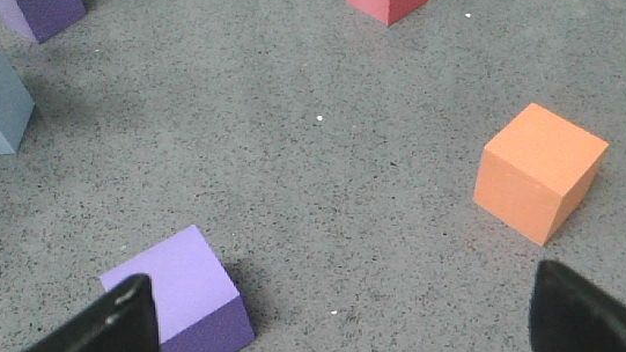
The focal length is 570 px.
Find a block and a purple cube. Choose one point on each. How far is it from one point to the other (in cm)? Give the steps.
Block: at (540, 165), depth ≈ 37.3 cm
Purple cube: at (200, 312), depth ≈ 31.3 cm
Difference across the image ≈ 22.2 cm
Depth difference = 37.3 - 31.3 = 6.0 cm
Straight-line distance = √(difference across the image² + depth difference²) = √(22.2² + 6.0²) = 23.0 cm
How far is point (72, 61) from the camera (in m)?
0.549
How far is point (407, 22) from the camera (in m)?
0.577
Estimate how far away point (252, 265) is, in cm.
39.9
